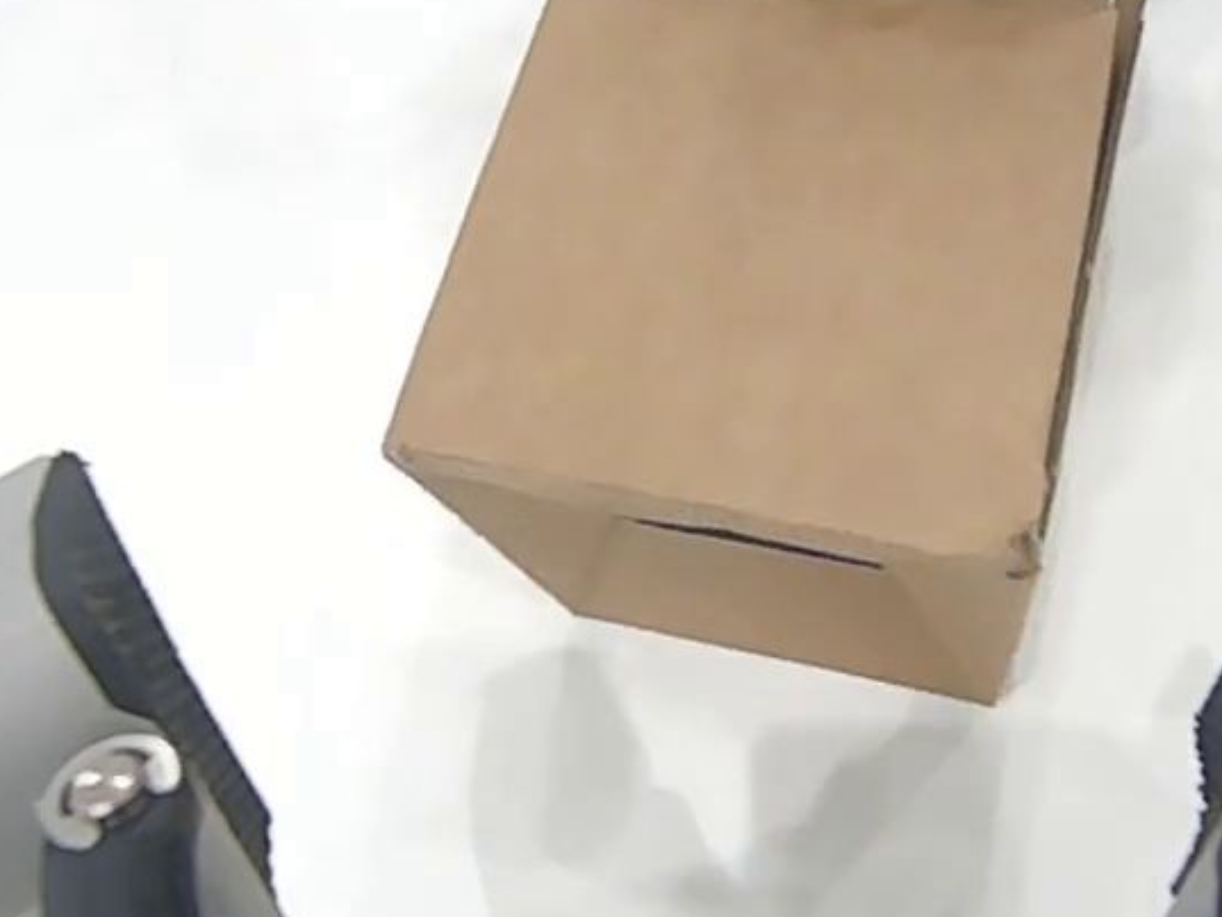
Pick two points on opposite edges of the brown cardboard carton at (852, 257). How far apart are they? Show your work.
Real size: about 7.8 cm
Edges: (477, 186), (1087, 302)
Size in pixels = sqrt((1087 - 477)^2 + (302 - 186)^2) = 621 px
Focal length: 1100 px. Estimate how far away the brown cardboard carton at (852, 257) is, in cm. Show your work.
Distance from the camera = focal length * real size / size in pixels = 1100 * 7.8 / 621 = 13.8 cm
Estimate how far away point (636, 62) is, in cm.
14.6
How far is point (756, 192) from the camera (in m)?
0.134
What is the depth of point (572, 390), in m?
0.129
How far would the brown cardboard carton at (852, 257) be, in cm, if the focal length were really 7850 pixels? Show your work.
Distance from the camera = focal length * real size / size in pixels = 7850 * 7.8 / 621 = 98.6 cm
